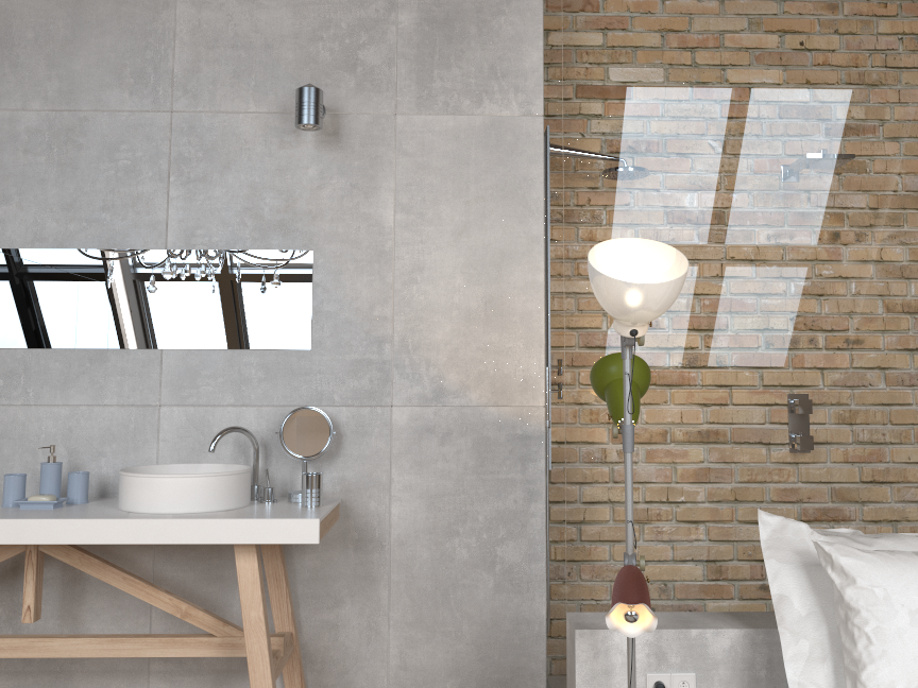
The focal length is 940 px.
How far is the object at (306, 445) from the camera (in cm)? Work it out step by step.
Opposite edges: (288, 414), (317, 505)
Actual size ≈ 34.6 cm
Size in pixels = √((317 − 288)² + (505 − 414)²) = 96 px
Depth = focal length × actual size ÷ size in pixels = 940 × 34.6 ÷ 96 = 338.8 cm
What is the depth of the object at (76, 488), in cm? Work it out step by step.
Opposite edges: (78, 471), (78, 504)
Actual size ≈ 11.8 cm
Size in pixels = 504 − 471 = 33 px
Depth = focal length × actual size ÷ size in pixels = 940 × 11.8 ÷ 33 = 336.1 cm
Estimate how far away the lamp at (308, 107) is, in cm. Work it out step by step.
Opposite edges: (310, 84), (310, 130)
Actual size ≈ 17.5 cm
Size in pixels = 130 − 84 = 46 px
Depth = focal length × actual size ÷ size in pixels = 940 × 17.5 ÷ 46 = 357.6 cm
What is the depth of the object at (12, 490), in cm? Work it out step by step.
Opposite edges: (15, 473), (13, 507)
Actual size ≈ 11.7 cm
Size in pixels = √((15 − 13)² + (507 − 473)²) = 34 px
Depth = focal length × actual size ÷ size in pixels = 940 × 11.7 ÷ 34 = 323.5 cm
